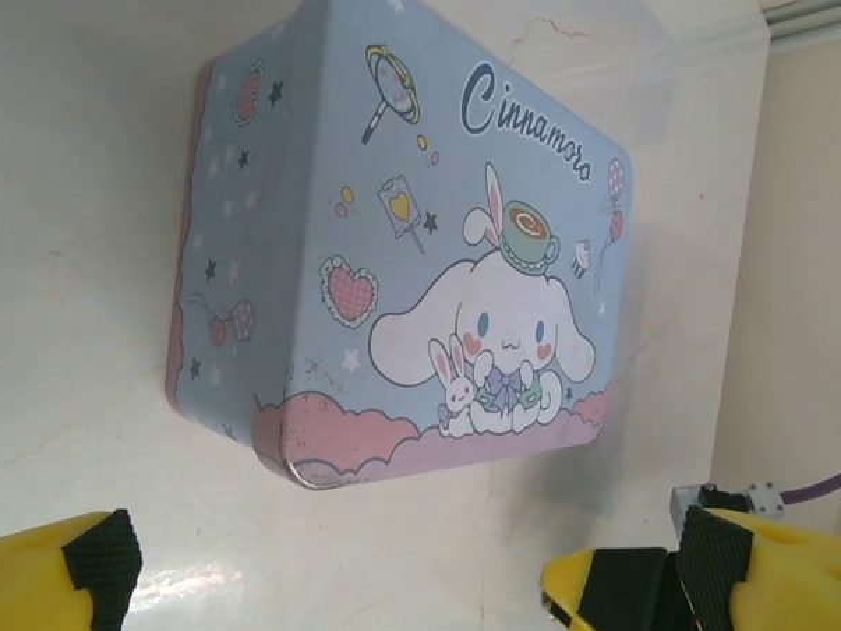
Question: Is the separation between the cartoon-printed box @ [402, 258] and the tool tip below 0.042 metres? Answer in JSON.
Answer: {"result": false}

